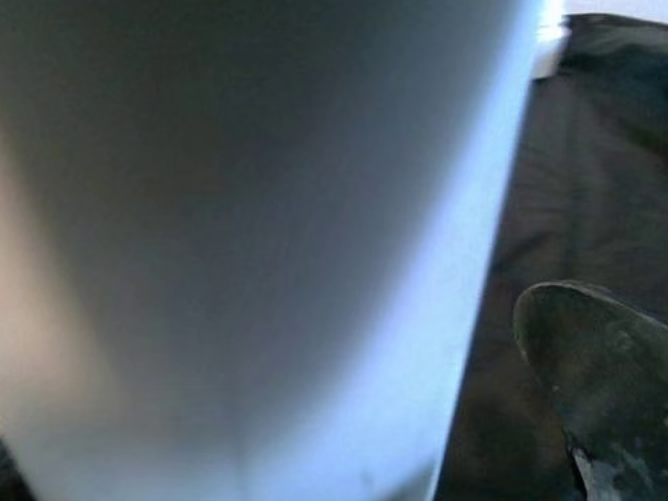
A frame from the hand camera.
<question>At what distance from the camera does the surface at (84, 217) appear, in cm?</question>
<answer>4.5 centimetres</answer>
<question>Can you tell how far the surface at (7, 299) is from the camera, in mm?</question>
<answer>67 millimetres</answer>
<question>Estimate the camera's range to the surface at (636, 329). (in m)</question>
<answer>0.070 metres</answer>
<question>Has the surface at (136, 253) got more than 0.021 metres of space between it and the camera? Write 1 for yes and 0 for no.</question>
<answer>1</answer>
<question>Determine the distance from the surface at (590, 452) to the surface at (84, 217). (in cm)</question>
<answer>7.1 centimetres</answer>
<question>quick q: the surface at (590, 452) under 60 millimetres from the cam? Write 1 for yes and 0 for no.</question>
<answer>0</answer>
